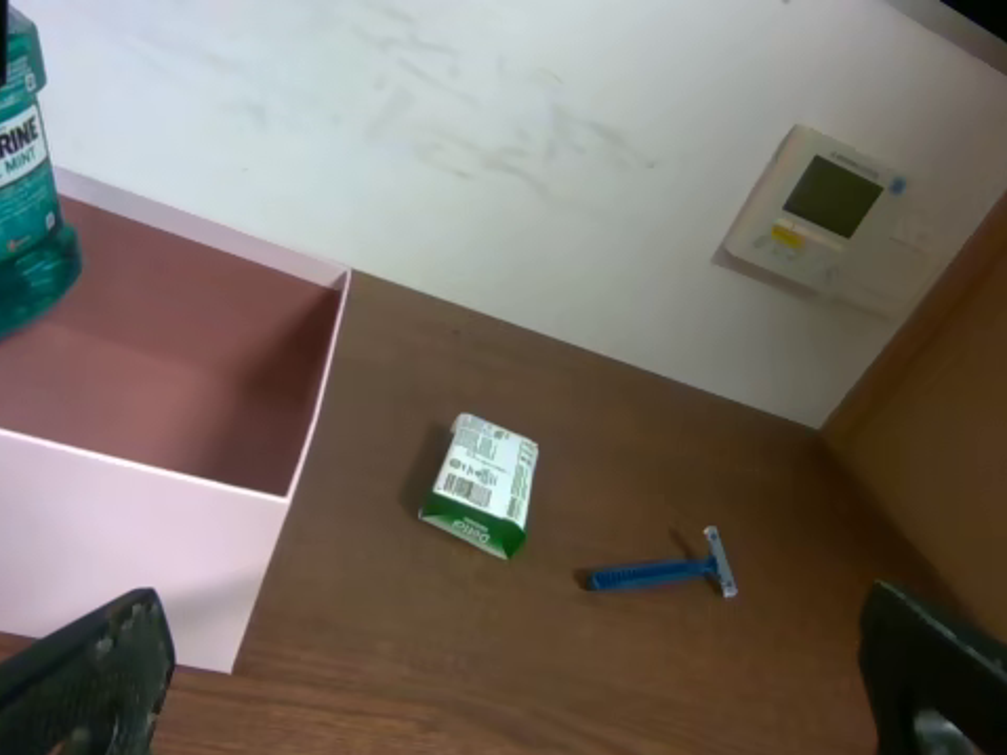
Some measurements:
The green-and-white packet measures 5.3 cm across.
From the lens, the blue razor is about 41.4 cm away.
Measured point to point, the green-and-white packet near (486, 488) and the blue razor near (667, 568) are 13.0 cm apart.
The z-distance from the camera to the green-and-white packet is 37.2 cm.
